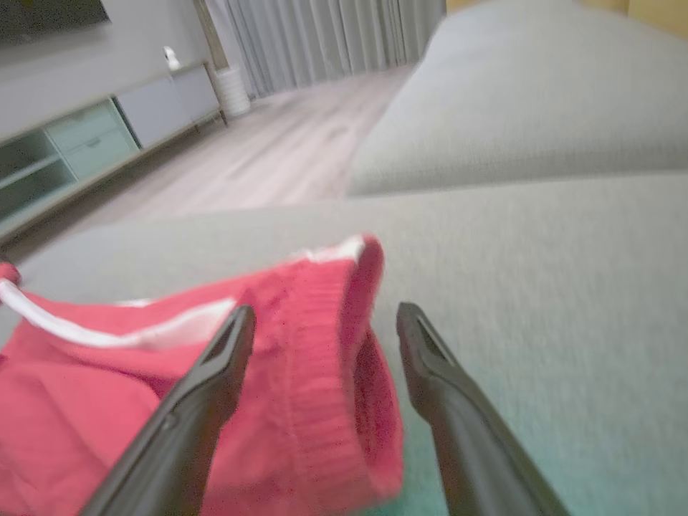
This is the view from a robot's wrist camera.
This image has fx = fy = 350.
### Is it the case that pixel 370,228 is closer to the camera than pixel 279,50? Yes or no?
yes

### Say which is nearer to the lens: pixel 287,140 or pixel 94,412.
pixel 94,412

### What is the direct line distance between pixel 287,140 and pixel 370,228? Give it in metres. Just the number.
1.970

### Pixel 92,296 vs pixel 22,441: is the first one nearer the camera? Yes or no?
no

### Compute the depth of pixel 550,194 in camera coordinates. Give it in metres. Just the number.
0.278

